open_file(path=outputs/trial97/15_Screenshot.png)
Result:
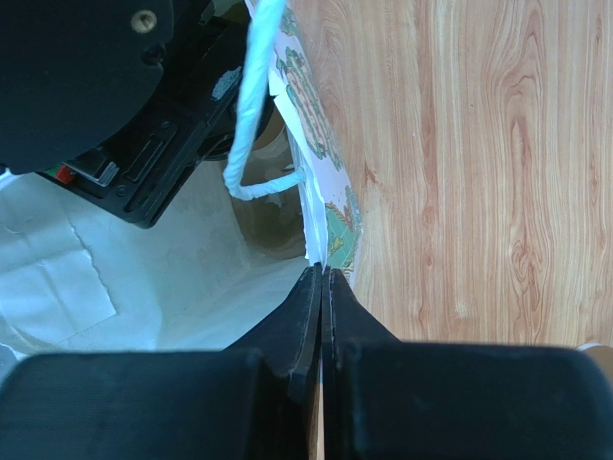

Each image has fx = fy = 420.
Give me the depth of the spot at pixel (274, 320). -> About 95 mm.
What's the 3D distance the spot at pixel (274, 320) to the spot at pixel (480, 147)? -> About 386 mm.
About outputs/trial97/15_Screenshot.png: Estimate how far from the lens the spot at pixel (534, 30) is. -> About 397 mm.
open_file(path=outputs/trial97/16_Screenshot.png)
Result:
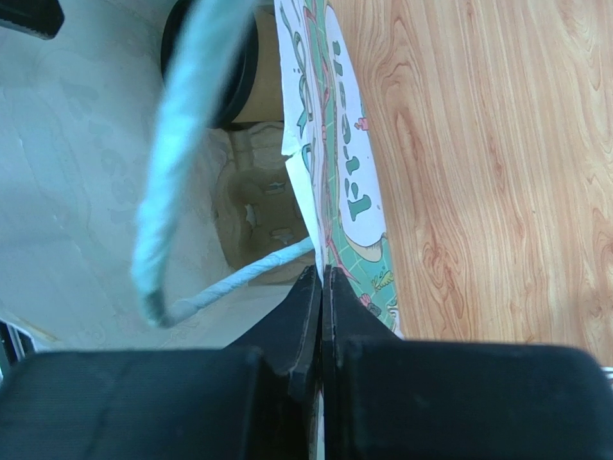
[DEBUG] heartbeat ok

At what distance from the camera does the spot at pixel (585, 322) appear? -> About 409 mm.
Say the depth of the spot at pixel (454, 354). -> About 33 mm.
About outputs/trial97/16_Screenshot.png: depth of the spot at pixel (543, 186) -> About 394 mm.
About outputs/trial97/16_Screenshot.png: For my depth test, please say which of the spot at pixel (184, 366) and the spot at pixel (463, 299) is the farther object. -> The spot at pixel (463, 299).
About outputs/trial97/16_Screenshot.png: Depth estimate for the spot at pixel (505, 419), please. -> About 30 mm.
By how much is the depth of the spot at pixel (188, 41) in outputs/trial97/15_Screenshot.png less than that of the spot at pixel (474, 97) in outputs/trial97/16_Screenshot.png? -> 215 mm.
